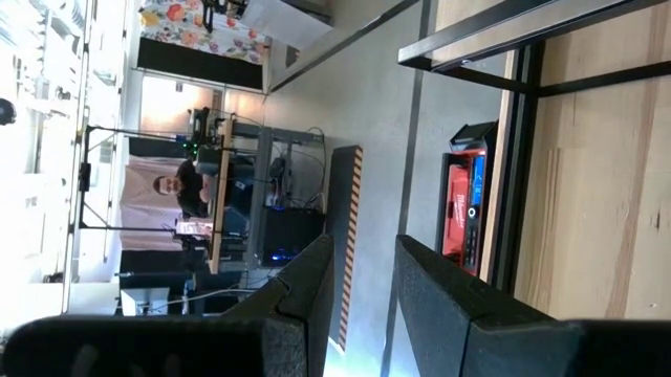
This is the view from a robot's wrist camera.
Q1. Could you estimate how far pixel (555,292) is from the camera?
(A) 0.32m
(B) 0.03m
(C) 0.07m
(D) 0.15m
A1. A

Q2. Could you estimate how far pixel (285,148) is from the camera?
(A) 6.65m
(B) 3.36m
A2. B

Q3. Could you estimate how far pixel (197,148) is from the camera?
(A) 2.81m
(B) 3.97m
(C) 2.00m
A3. A

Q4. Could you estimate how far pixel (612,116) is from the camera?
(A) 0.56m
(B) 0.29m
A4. B

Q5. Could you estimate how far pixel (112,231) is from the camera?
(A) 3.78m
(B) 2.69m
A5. A

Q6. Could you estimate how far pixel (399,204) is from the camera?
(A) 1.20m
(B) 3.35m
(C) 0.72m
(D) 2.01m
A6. D

